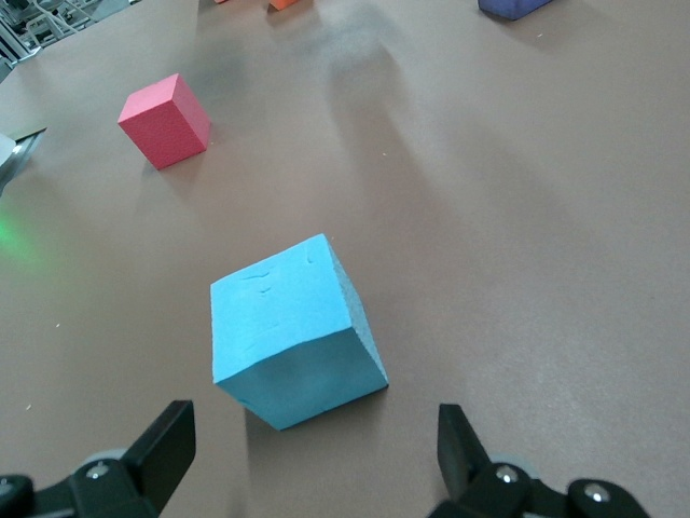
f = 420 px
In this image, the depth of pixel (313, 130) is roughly 38.8 centimeters.
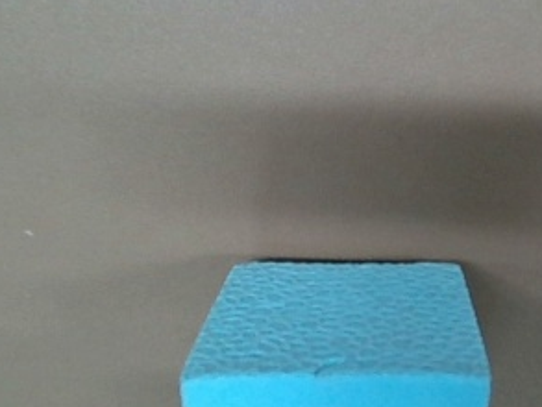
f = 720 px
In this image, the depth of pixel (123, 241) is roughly 21.3 centimeters.
